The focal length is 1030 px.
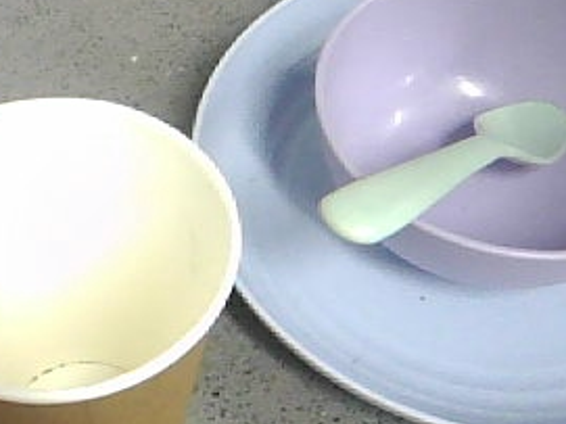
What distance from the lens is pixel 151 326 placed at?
12.21 inches

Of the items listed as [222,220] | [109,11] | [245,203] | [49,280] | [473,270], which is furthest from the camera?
[109,11]

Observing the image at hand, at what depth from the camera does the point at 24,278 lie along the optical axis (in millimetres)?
295

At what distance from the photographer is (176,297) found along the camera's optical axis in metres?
0.29

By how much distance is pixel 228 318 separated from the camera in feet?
1.25

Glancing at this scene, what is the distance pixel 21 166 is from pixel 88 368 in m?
0.10

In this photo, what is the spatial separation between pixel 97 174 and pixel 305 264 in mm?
126

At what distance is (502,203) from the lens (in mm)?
411

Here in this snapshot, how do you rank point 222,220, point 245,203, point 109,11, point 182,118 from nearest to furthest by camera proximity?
point 222,220 < point 245,203 < point 182,118 < point 109,11

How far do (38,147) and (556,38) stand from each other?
9.06 inches

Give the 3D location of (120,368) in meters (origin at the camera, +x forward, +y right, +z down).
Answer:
(0.346, -0.055, 0.054)

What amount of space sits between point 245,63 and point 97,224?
6.06 inches

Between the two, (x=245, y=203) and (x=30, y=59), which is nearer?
(x=245, y=203)

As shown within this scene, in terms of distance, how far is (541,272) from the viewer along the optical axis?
0.35 m

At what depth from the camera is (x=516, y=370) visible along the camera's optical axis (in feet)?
1.21

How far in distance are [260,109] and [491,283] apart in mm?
121

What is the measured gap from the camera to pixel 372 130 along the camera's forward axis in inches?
16.45

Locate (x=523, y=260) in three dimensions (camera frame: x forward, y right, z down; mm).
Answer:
(340, 74, 16)

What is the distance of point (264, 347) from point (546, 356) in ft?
0.31

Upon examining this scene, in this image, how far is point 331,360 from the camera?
1.163 ft

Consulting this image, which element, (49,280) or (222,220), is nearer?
(222,220)

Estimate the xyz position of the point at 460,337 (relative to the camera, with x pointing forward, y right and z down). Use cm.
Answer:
(37.4, 6.1, 4.4)

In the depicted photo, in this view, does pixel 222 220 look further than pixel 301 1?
No
